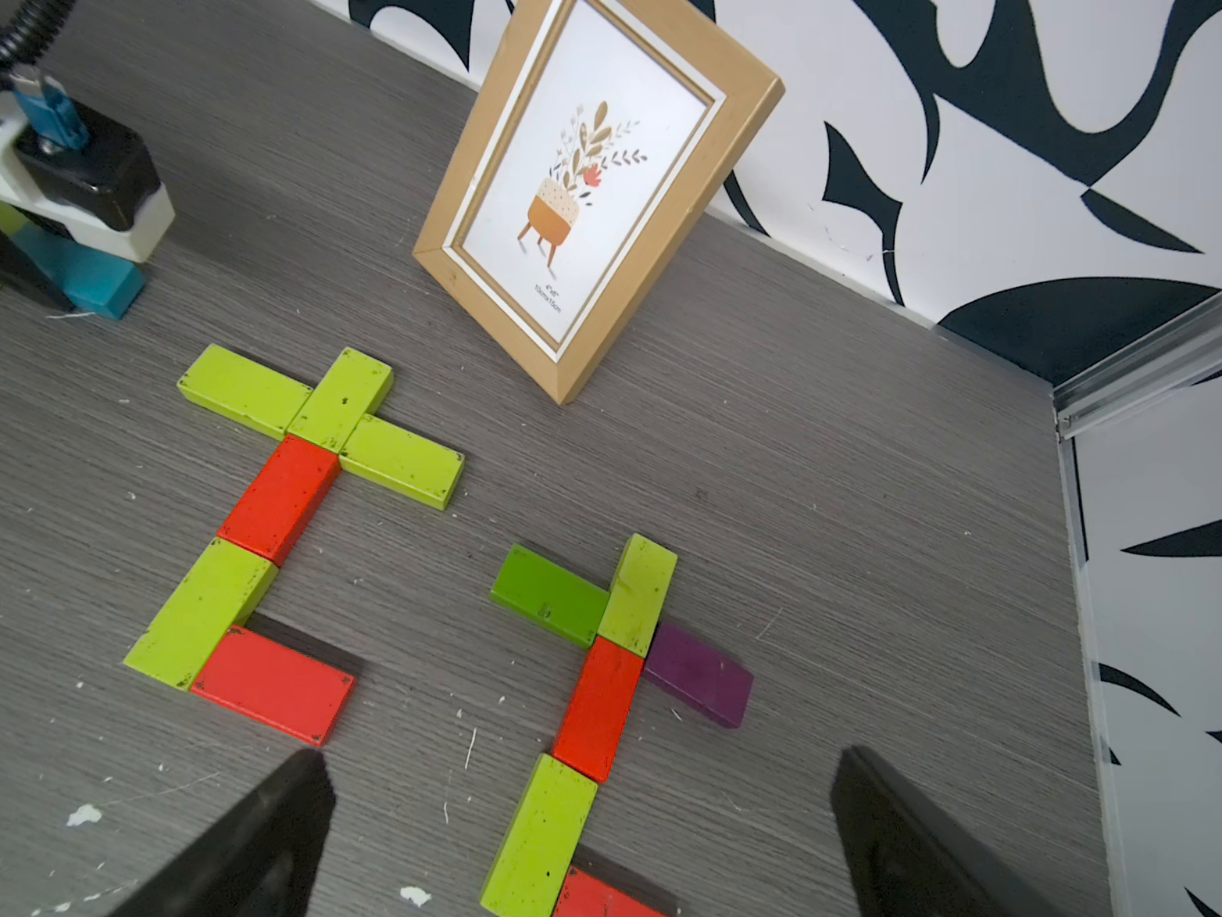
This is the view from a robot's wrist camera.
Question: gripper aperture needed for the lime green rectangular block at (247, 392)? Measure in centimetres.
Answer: ~3.2 centimeters

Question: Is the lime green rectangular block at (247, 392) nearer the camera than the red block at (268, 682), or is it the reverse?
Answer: the red block

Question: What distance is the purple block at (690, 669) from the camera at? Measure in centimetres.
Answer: ~28.1 centimeters

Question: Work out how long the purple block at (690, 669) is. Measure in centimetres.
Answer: ~6.0 centimeters

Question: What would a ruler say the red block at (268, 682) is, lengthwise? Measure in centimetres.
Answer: ~6.1 centimeters

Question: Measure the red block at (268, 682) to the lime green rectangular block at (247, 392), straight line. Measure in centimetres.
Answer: ~14.5 centimeters

